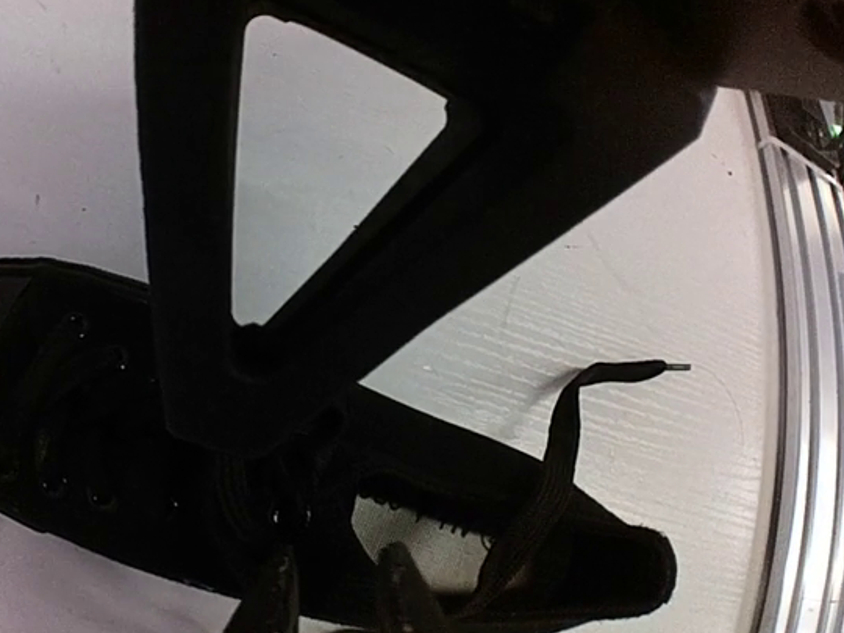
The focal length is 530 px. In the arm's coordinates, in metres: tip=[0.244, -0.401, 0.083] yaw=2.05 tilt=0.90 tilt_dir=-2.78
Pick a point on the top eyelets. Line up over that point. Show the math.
Top eyelets: pixel (277, 518)
Spot straight below the gripper: (333, 554)
Offset right in the picture ≈ -0.012 m
Offset up in the picture ≈ 0.009 m
Picture right, in the arm's axes = (cos(yaw), sin(yaw)) = (cos(2.05), sin(2.05)) = (-0.461, 0.887)
Picture up, in the arm's axes = (-sin(yaw), cos(yaw)) = (-0.887, -0.461)
Move = offset right × picture right + offset up × picture up = -0.012 × (-0.461, 0.887) + 0.009 × (-0.887, -0.461) = (-0.002, -0.015) m
Goal = tip + move = (0.244, -0.401) + (-0.002, -0.015) = (0.242, -0.416) m
Length of the move = √((-0.002)² + (-0.015)²) = 0.015 m
Lined up to begin with (within 0.02 m)? 0.015 < 0.02, so yes
